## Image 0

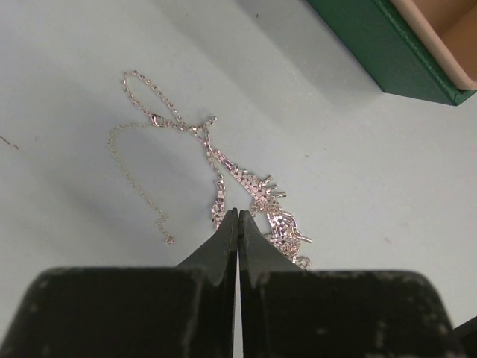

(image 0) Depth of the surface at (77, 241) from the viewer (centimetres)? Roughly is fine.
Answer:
approximately 19 cm
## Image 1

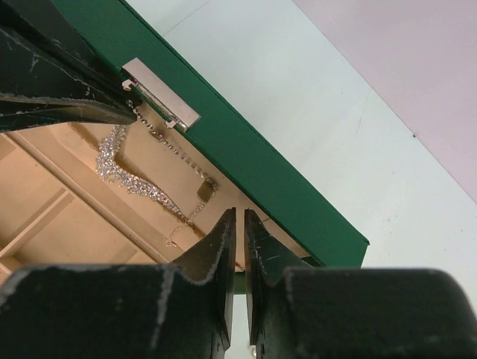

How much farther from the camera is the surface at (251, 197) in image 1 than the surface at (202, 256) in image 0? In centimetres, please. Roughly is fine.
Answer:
4 cm
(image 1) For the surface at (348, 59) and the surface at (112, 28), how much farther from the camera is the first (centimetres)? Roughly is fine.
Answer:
approximately 30 cm
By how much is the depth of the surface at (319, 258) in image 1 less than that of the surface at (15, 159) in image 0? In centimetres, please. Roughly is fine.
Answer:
4 cm
